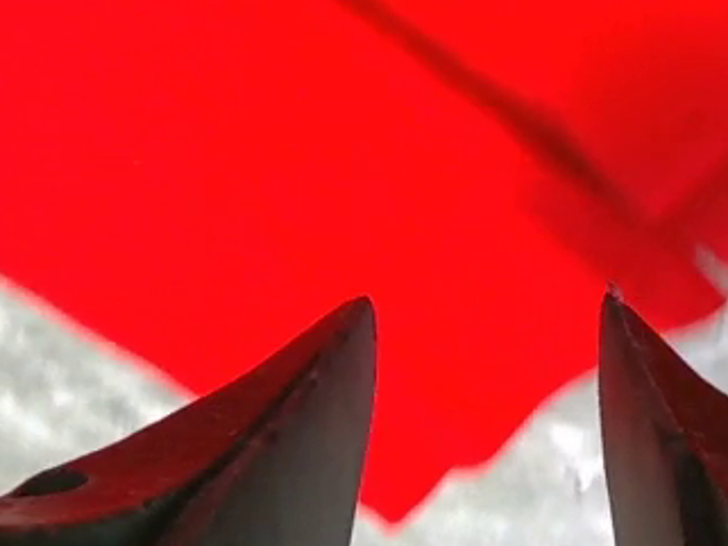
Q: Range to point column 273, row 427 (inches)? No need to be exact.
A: 4 inches
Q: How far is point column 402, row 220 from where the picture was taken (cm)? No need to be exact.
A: 19 centimetres
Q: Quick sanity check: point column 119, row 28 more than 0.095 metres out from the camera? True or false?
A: true
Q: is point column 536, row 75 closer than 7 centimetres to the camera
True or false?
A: false
